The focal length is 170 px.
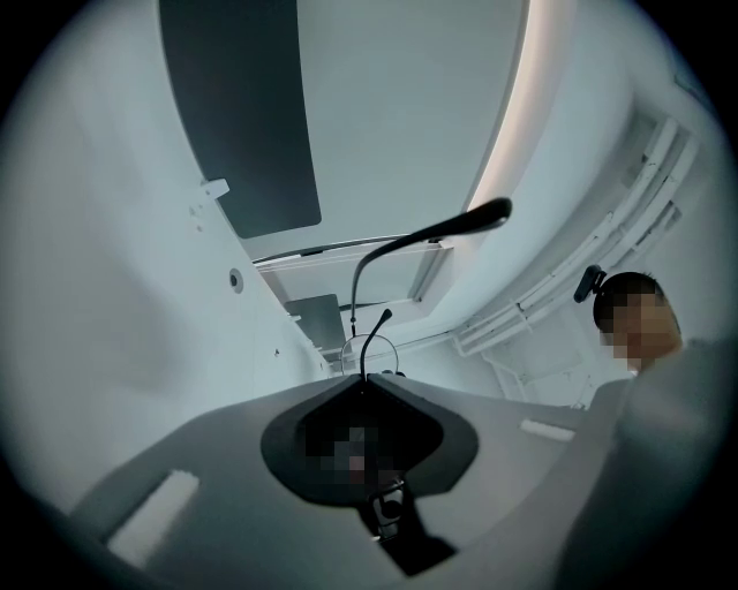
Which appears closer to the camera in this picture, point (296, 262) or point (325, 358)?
point (296, 262)

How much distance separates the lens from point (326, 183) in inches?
21.10

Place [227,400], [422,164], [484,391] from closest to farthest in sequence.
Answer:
[227,400] < [422,164] < [484,391]

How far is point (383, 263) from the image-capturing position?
1055 millimetres

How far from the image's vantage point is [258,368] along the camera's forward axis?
43.4cm

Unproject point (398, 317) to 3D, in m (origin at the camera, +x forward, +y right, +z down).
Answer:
(1.557, 0.297, 0.232)

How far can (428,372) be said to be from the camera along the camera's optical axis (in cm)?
229.6

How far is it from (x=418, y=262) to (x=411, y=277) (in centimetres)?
16.9

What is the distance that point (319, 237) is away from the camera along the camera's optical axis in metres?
0.725

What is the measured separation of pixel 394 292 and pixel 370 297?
20.4cm

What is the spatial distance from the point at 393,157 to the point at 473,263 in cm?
73.7

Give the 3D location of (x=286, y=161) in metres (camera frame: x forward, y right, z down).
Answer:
(0.296, -0.166, -0.274)

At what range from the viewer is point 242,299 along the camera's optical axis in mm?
427

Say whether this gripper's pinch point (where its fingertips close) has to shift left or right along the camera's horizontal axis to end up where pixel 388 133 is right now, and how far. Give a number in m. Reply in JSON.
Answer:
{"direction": "right", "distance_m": 0.062}

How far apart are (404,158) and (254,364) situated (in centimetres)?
80.7

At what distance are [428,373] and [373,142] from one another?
2622 mm

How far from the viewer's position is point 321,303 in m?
0.783

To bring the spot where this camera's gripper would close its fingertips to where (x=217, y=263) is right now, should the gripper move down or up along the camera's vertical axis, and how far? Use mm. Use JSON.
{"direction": "up", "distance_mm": 120}

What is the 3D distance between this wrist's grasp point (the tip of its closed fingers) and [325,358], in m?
1.827

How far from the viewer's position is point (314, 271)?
972mm

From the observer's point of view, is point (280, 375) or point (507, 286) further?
point (507, 286)

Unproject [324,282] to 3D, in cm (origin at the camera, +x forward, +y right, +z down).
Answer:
(109.0, -26.2, -5.9)

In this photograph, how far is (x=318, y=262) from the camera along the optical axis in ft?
3.003

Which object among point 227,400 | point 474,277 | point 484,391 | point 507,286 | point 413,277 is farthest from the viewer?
point 484,391

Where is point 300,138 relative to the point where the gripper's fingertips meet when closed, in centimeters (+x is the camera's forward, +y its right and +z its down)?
(15.6, -13.7, -35.8)

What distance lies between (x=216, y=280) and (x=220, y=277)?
22 millimetres

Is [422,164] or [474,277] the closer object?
[422,164]
